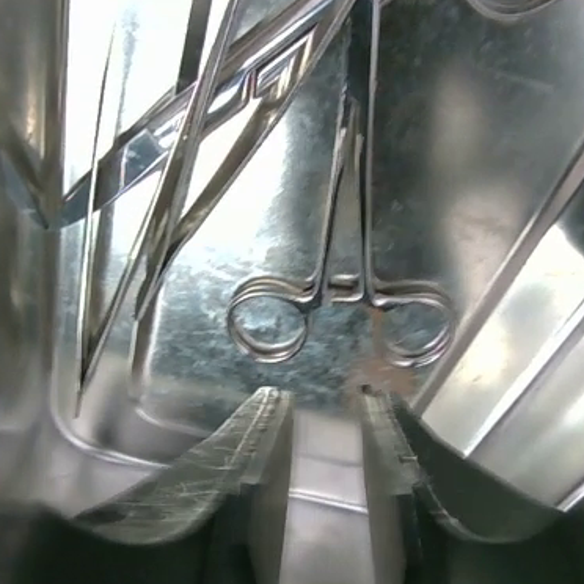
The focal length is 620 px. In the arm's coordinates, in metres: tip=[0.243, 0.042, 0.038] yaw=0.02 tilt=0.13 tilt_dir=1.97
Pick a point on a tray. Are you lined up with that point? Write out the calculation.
Tray: pixel (567, 178)
Spot straight below the gripper: (323, 305)
Gap right in the image ≈ 0.058 m
Gap up in the image ≈ 0.041 m
Image right, in the arm's axes = (cos(yaw), sin(yaw)) = (cos(0.02), sin(0.02)) = (1.000, 0.020)
Image up, in the arm's axes = (-sin(yaw), cos(yaw)) = (-0.020, 1.000)
Move = gap right × image right + gap up × image up = 0.058 × (1.000, 0.020) + 0.041 × (-0.020, 1.000) = (0.057, 0.042) m
Target = tip + move = (0.243, 0.042) + (0.057, 0.042) = (0.300, 0.084) m
Length of the move = √(0.057² + 0.042²) = 0.071 m
Lined up (within 0.02 m)? 0.071 ≥ 0.02, so no
